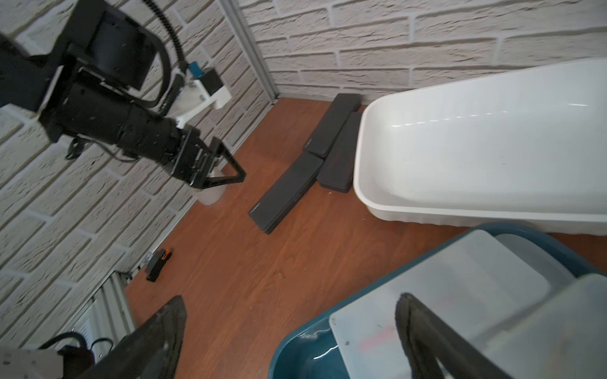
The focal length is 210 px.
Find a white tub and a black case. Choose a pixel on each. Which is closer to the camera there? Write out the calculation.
White tub: pixel (473, 152), depth ≈ 36.2 cm
Black case: pixel (270, 209), depth ≈ 45.6 cm
Depths: 36.2 < 45.6
Closer to the camera: white tub
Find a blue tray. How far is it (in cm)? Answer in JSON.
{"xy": [306, 357], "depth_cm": 30.0}
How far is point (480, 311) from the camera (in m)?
0.196
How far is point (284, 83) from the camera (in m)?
0.733
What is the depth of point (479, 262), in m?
0.211
